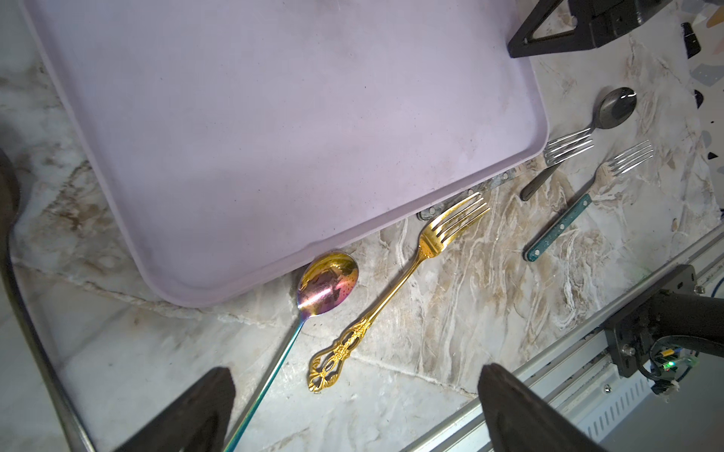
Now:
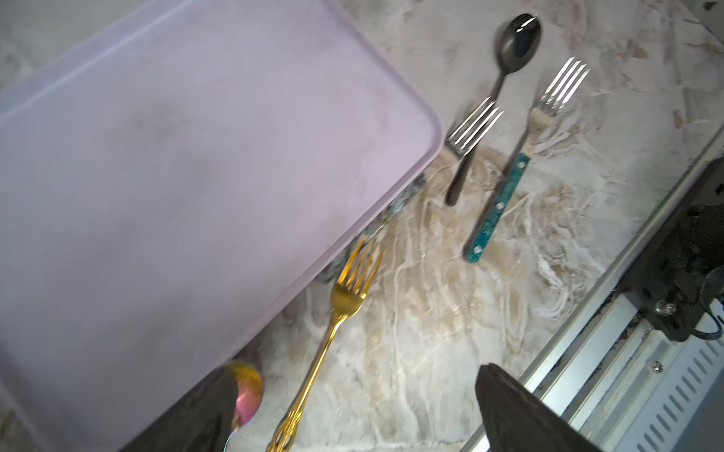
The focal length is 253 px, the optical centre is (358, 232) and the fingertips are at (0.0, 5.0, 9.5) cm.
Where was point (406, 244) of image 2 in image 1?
[488, 223]
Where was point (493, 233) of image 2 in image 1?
[550, 245]
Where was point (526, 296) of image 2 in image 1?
[550, 304]
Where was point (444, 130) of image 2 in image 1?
[547, 136]
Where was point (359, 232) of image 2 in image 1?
[463, 190]
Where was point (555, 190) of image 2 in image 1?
[593, 234]
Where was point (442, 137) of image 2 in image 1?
[545, 141]
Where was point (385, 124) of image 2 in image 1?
[504, 109]
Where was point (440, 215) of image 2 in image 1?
[518, 212]
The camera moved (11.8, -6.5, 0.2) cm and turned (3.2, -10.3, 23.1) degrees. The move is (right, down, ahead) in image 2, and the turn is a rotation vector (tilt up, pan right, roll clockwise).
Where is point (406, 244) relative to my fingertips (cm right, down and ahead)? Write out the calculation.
Same point in image 1: (488, 223)
Lens distortion: small
With the camera's turn undone = (488, 223) rotated by (-3.2, 10.3, -23.1) degrees = (536, 171)
Parallax in x = 536 − 406 = 130 px
Pixels from centre = 536 − 358 = 178 px
Depth = (focal length × move right − pixels from centre × move ahead) ÷ parallax = (253 × 11.8 − 178 × 0.2) ÷ 130 = (2985.4 − 35.6) ÷ 130 = 2949.8 ÷ 130 = 22.7 cm
Right of the camera = (x − centre x) × depth ÷ focal length = (406 − 358) × 22.7 ÷ 253 = 4.3 cm
Down from the camera = (y − centre y) × depth ÷ focal length = (244 − 232) × 22.7 ÷ 253 = 1.1 cm
From the fingertips = (right, down, depth) − fingertips = (4.3, 1.1, 22.7) − (0.0, 5.0, 9.5) = (4.3, -3.9, 13.2) cm
Is that point where the fingertips would close? no
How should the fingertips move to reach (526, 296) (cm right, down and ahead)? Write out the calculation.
Same point in image 1: (550, 304)
Lens distortion: small
With the camera's turn undone = (550, 304) rotated by (-3.2, 10.3, -23.1) degrees = (656, 226)
Parallax in x = 656 − 526 = 130 px
Pixels from centre = 656 − 358 = 298 px
Depth = (focal length × move right − pixels from centre × move ahead) ÷ parallax = (253 × 11.8 − 298 × 0.2) ÷ 130 = (2985.4 − 59.6) ÷ 130 = 2925.8 ÷ 130 = 22.5 cm
Right of the camera ≈ 15.0 cm
Down from the camera ≈ 5.3 cm
From the fingertips = (right, down, depth) − fingertips = (15.0, 5.3, 22.5) − (0.0, 5.0, 9.5) = (15.0, 0.3, 13.0) cm
Is that point where the fingertips would close? no
